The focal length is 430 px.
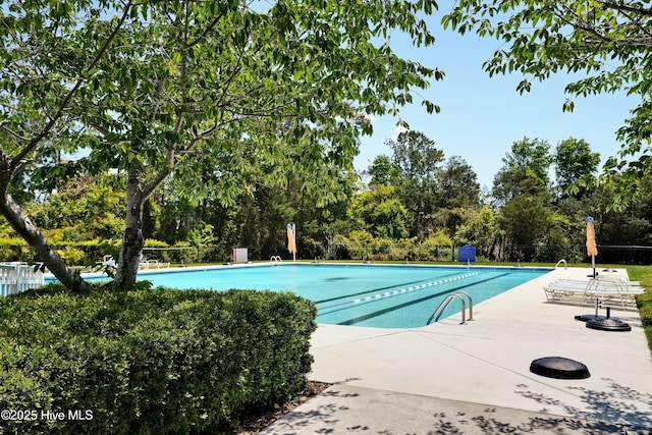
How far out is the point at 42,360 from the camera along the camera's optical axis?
226 cm

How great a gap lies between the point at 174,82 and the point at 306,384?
364 cm

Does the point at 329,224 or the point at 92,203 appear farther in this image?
the point at 329,224

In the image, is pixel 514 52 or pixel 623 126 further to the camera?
pixel 623 126

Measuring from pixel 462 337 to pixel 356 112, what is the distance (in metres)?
4.06

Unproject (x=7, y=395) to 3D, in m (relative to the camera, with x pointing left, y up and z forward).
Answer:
(1.44, -0.80, 1.96)

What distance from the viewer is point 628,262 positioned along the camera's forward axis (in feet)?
81.7

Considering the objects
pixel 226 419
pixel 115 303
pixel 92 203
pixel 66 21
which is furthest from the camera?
pixel 92 203

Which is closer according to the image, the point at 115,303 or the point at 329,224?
the point at 115,303

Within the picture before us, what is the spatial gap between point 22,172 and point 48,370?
3.14 meters

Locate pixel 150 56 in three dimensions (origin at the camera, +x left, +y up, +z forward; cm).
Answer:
(195, 179, 483)

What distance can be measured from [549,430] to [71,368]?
3.37 meters

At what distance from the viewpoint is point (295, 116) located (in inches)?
176

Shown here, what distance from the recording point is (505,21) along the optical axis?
4426 mm

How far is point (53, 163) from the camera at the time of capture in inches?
149

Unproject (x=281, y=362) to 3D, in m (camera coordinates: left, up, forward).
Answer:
(0.40, -1.32, 3.96)

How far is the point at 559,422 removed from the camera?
3533 millimetres

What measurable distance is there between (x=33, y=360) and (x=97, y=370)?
1.04 ft

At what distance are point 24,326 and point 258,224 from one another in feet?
97.2

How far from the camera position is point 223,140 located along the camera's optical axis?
16.7 ft

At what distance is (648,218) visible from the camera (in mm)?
24688

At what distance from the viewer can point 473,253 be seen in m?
24.8

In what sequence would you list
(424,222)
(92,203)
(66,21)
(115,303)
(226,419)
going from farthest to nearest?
(424,222) > (92,203) > (66,21) > (115,303) > (226,419)
